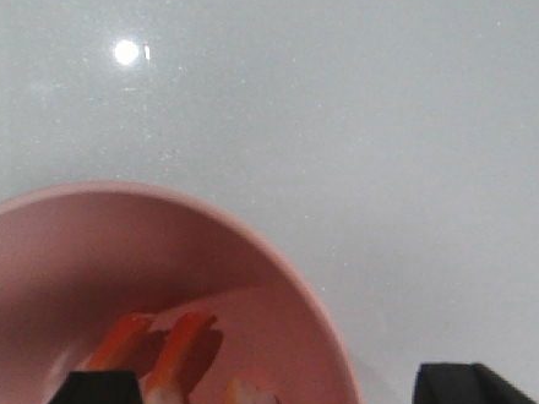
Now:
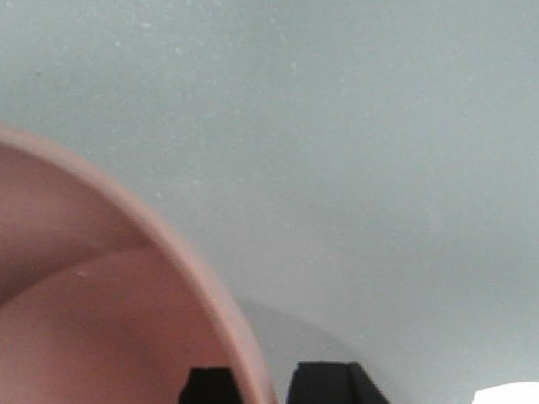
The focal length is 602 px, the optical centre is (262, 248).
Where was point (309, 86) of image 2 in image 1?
[319, 225]
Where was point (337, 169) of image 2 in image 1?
[344, 298]
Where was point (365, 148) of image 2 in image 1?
[369, 281]
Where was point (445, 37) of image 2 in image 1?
[434, 190]
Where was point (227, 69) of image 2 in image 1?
[247, 208]
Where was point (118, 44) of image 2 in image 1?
[150, 184]
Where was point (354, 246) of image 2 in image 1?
[360, 369]
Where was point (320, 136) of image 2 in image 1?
[329, 269]
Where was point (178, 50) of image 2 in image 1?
[204, 191]
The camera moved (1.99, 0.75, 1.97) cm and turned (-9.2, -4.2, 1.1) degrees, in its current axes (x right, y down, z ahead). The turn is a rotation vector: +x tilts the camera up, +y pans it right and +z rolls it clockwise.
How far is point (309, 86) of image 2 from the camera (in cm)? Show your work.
In image 1: (319, 225)
Lens distortion: small
Without the rotation = (319, 225) rotated by (9.2, 4.2, -1.1) degrees = (364, 124)
Disparity in x = 364 − 309 = 55 px
Pixels from centre = 364 − 262 = 102 px
Depth = (focal length × move right − pixels from centre × move ahead) ÷ disparity = (602 × 1.99 − 102 × 1.97) ÷ 55 = (1197.98 − 200.94) ÷ 55 = 997.04 ÷ 55 = 18.1 cm
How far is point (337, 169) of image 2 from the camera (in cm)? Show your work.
In image 1: (344, 298)
Lens distortion: small
Without the rotation = (344, 298) rotated by (9.2, 4.2, -1.1) degrees = (390, 199)
Disparity in x = 390 − 337 = 53 px
Pixels from centre = 390 − 262 = 128 px
Depth = (focal length × move right − pixels from centre × move ahead) ÷ disparity = (602 × 1.99 − 128 × 1.97) ÷ 53 = (1197.98 − 252.16) ÷ 53 = 945.82 ÷ 53 = 17.8 cm
